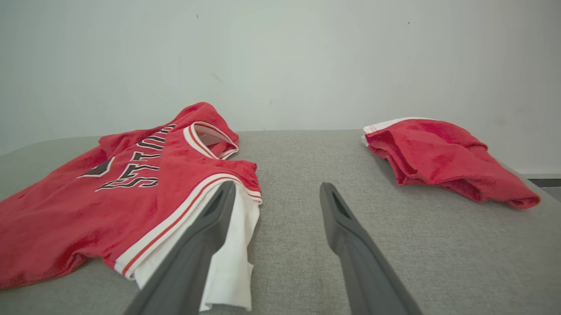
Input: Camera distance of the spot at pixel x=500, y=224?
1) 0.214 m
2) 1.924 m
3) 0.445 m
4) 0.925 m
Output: 1
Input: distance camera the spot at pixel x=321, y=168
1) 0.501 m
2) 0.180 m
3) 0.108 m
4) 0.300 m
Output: 4
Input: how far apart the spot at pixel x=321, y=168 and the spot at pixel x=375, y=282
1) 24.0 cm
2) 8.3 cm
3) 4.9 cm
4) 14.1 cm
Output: 1
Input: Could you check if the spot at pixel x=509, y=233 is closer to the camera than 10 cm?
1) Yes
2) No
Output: 2
